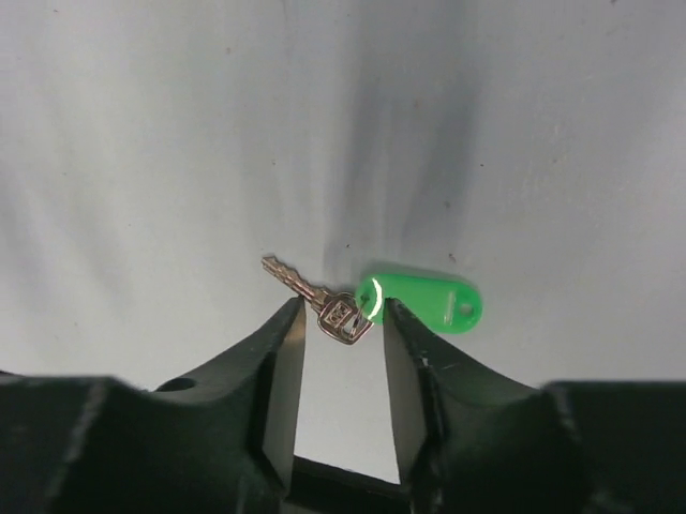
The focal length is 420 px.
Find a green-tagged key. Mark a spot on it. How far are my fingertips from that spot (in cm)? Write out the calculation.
Where the fingertips would meet: pixel (344, 307), depth ≈ 14.9 cm
Green-tagged key: pixel (446, 305), depth ≈ 16.3 cm
Forward = object depth - fingertip depth = 16.3 - 14.9 = 1.4 cm
Right of the fingertips ≈ 3.9 cm
Down from the fingertips ≈ 0.1 cm
Straight-line distance = sqrt(forward^2 + right^2 + down^2) = sqrt(1.4^2 + 3.9^2 + 0.1^2) = 4.1 cm
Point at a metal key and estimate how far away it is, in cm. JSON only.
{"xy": [341, 320], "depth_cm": 18.2}
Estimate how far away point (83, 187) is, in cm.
19.2
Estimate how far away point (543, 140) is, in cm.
13.4
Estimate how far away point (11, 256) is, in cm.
22.7
